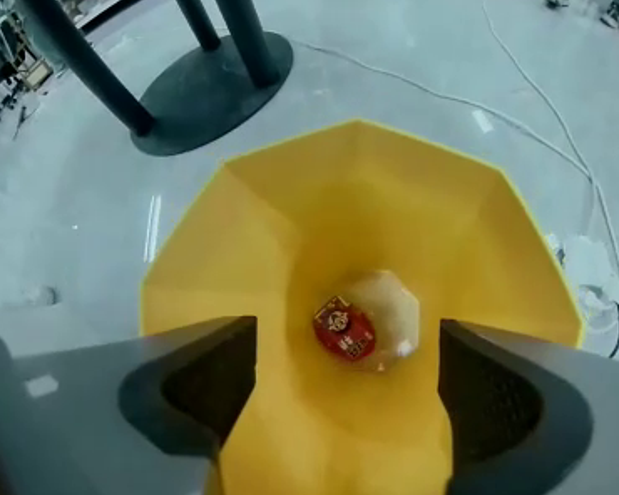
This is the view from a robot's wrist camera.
> Can you tell how far pixel (559, 104) is from the camera?
Looks like 362 mm.
> Out of pixel (317, 137) and pixel (225, 111), which is closer in?
Pixel (317, 137), I think.
> Could you estimate how far pixel (169, 96) is from the camera?
The depth is 679 mm.
